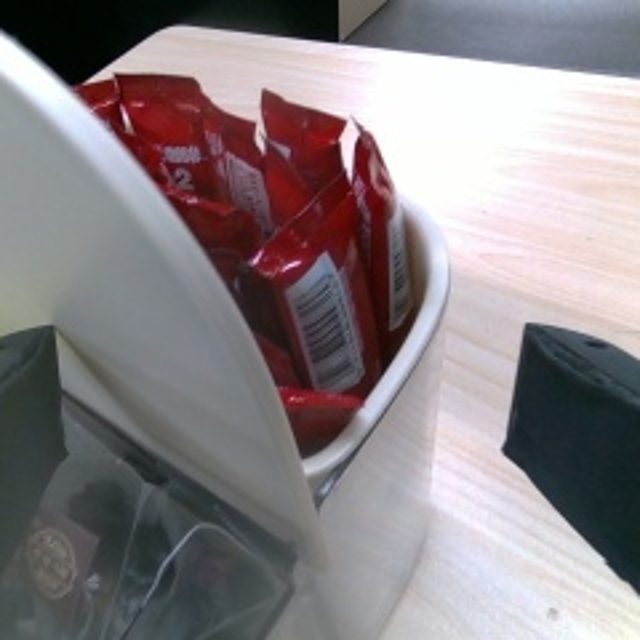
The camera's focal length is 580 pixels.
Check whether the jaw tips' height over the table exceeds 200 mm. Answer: No
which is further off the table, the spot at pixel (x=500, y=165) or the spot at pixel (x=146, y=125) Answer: The spot at pixel (x=146, y=125)
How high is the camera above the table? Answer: 226 mm
